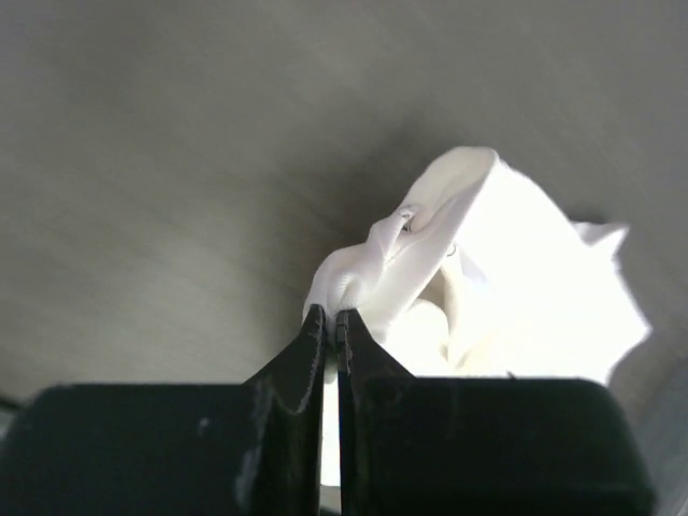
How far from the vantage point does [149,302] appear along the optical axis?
0.31 m

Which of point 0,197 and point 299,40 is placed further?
point 299,40

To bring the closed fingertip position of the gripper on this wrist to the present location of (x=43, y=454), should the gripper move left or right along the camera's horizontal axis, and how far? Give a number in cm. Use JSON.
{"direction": "left", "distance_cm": 1.8}

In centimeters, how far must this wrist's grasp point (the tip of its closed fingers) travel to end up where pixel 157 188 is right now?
20.5

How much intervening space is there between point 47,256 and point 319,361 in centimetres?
26.7

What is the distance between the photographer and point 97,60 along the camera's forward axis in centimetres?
26.4

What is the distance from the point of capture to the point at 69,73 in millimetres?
260

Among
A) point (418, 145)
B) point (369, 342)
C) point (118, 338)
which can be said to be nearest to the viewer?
point (369, 342)

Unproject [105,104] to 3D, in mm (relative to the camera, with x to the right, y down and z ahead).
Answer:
(-155, -101, 271)

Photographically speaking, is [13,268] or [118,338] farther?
[118,338]

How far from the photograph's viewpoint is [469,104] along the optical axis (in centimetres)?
37.6

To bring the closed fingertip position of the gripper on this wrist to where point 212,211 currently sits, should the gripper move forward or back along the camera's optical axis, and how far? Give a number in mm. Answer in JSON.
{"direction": "forward", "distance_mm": 163}

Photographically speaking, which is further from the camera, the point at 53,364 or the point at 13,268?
the point at 53,364

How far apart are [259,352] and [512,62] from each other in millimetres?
343

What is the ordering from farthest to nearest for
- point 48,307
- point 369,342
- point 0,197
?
1. point 48,307
2. point 0,197
3. point 369,342

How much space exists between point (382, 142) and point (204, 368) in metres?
0.23

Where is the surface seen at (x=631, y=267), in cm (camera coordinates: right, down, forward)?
(35.4, 0.8, 51.6)

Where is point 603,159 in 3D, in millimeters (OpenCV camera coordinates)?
(282, -110, 456)

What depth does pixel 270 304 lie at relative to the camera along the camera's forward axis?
34.6 centimetres

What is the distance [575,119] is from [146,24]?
39.8cm

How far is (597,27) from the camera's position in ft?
1.35

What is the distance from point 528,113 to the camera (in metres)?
0.40

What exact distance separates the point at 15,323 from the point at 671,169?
2.210 ft

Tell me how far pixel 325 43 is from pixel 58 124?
0.625ft

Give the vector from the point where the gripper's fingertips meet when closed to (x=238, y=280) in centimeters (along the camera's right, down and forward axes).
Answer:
(-8.0, -0.3, 18.2)

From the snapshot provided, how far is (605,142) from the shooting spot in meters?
0.45

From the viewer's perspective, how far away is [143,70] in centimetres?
27.5
